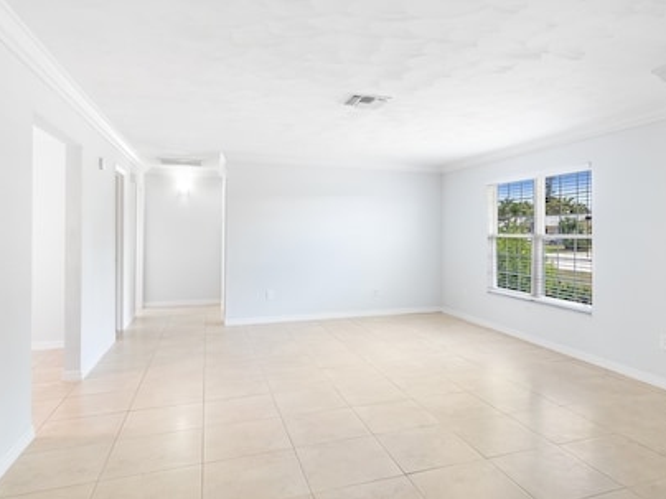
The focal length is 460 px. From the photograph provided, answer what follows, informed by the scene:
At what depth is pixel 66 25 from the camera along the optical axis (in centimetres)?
256

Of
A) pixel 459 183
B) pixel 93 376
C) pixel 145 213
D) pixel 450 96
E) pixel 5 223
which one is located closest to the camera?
pixel 5 223

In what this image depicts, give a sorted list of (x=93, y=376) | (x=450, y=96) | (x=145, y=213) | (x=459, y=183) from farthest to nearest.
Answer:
(x=145, y=213), (x=459, y=183), (x=93, y=376), (x=450, y=96)

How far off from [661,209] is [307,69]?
10.3 ft

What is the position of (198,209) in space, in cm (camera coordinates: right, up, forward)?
(-238, 74, 871)

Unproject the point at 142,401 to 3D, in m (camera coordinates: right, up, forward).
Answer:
(-1.46, -1.18, 3.87)

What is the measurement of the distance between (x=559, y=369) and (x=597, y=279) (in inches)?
38.6

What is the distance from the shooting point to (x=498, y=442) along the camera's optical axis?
2854mm

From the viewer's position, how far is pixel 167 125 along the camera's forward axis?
488 centimetres

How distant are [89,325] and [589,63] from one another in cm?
476

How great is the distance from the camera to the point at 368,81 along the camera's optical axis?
10.7 feet

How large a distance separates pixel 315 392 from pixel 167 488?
154 cm

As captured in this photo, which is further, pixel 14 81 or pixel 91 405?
pixel 91 405

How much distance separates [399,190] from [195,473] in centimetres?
534

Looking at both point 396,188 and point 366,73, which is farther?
point 396,188

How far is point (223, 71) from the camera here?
317cm

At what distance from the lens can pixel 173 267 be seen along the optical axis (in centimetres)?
866

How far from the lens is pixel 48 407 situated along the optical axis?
3770 mm

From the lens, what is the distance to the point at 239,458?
9.27 ft

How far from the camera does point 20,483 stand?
266cm

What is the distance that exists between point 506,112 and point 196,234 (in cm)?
630

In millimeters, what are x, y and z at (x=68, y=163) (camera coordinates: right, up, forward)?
(-2238, 748, 4247)

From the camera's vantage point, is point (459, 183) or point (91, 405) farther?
point (459, 183)
